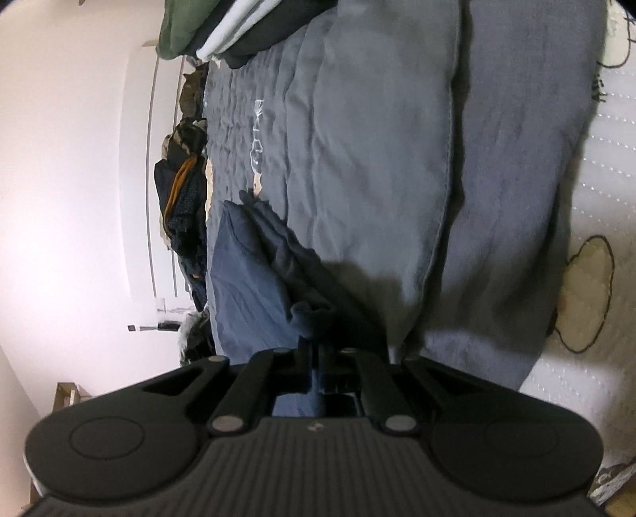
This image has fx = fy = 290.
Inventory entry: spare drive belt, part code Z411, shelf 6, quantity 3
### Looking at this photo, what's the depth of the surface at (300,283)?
0.187 m.

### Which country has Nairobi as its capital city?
Kenya

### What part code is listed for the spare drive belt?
Z411

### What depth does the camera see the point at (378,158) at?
0.141 m.

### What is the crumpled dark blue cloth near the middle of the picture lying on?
It is lying on a grey bed cover.

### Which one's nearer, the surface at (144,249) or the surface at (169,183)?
The surface at (169,183).

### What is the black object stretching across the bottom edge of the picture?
It is the robot's or hand-held device's black gripper.

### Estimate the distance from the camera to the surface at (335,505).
0.035 m.

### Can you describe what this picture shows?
A black gripper is held over a bed with grey covers and a crumpled dark blue cloth, with folded clothes at the top and a white wall and hanging clothes to the left.

